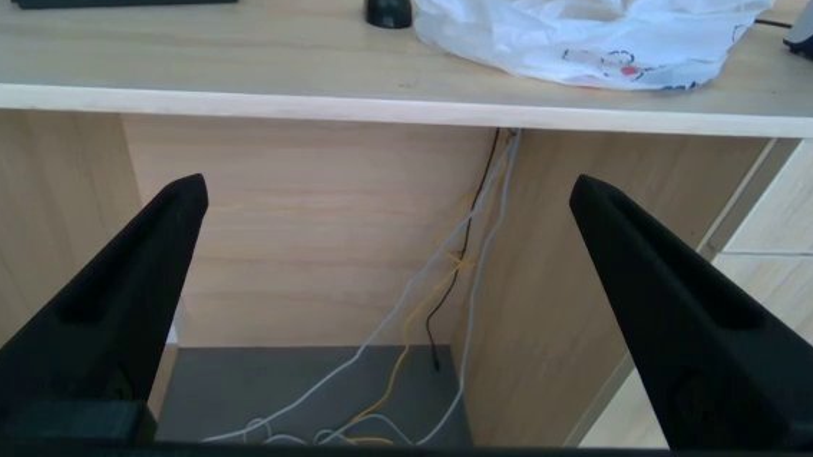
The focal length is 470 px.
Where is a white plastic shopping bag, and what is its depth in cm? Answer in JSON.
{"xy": [585, 35], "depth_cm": 35.8}
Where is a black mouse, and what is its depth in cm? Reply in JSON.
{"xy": [389, 5], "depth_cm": 51.0}
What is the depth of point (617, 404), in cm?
64.8
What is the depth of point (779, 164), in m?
0.414
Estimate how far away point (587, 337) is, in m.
0.688
